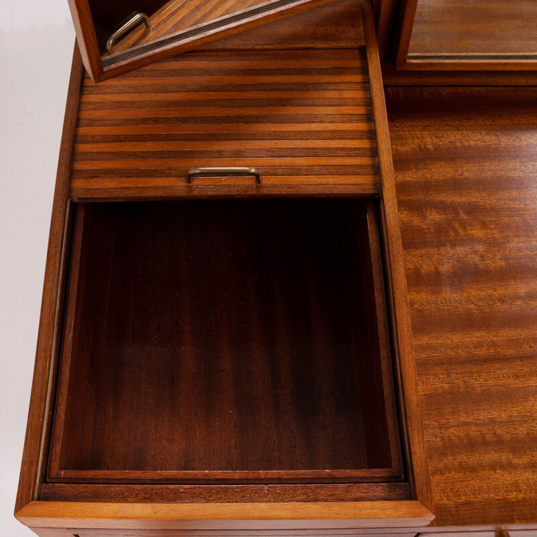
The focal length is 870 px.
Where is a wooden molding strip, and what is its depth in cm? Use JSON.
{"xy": [227, 514], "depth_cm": 86.5}
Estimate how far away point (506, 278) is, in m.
1.10
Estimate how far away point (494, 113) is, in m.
1.22
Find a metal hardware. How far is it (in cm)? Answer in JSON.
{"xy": [223, 172], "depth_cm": 98.7}
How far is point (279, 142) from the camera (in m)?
1.01
